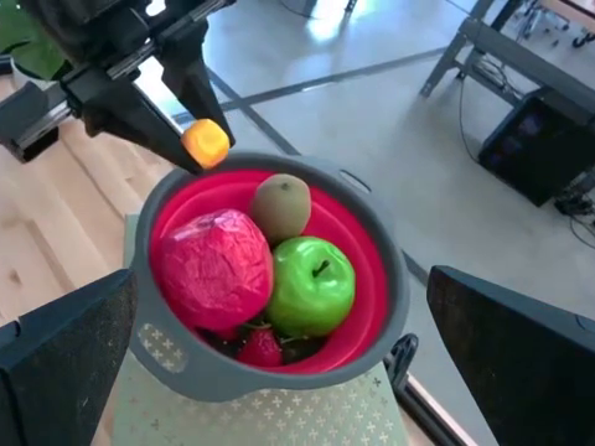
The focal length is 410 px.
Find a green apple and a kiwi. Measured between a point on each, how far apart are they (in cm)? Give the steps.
Green apple: pixel (309, 309), depth ~ 28.1 cm
Kiwi: pixel (280, 205), depth ~ 30.9 cm
Offset across the image ~ 7.6 cm
Depth offset = 30.9 - 28.1 = 2.8 cm
Straight-line distance = sqrt(offset across the image**2 + depth offset**2) = sqrt(7.6**2 + 2.8**2) = 8.1 cm
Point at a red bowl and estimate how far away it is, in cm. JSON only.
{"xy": [221, 191], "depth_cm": 34.5}
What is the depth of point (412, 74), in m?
2.986
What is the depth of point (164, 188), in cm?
29.4
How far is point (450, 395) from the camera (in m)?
1.469
